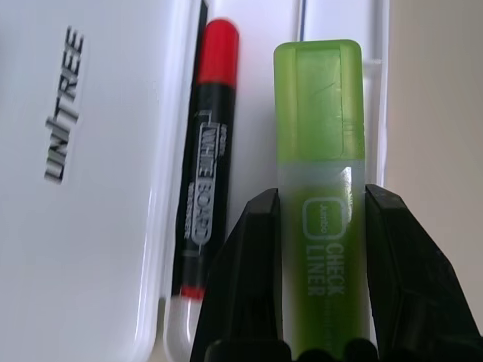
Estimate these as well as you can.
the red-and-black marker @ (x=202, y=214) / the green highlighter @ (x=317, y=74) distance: 81 mm
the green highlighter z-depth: 109 mm
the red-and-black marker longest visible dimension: 122 mm
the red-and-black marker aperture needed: 19 mm
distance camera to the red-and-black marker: 163 mm
